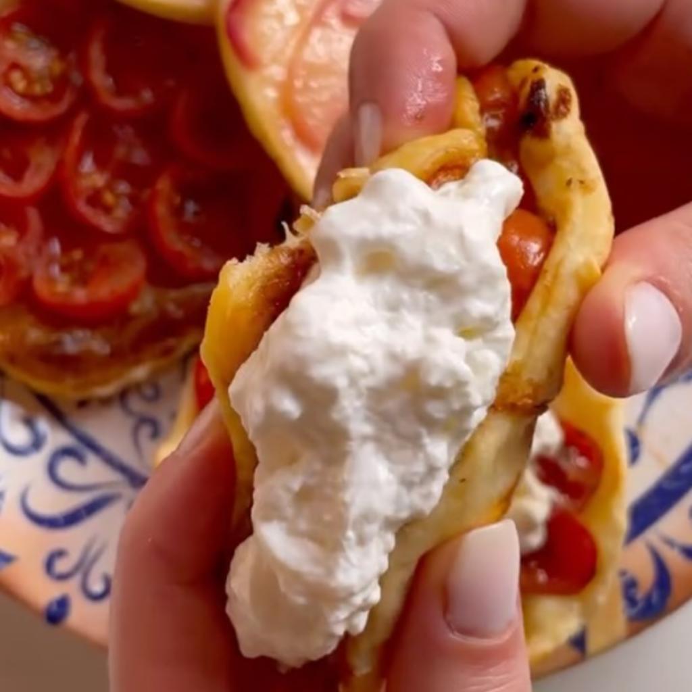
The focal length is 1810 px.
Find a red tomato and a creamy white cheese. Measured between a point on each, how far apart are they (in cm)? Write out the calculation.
Red tomato: at (108, 172), depth: about 38.6 cm
Creamy white cheese: at (365, 399), depth: about 21.7 cm
Gap in the image plane: about 6.9 cm
Depth gap = 38.6 - 21.7 = 16.9 cm
Total distance = sqrt(gap in the image plane^2 + depth gap^2) = sqrt(6.9^2 + 16.9^2) = 18.3 cm
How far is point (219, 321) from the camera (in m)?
0.23
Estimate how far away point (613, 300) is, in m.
0.23
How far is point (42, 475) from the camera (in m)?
0.36
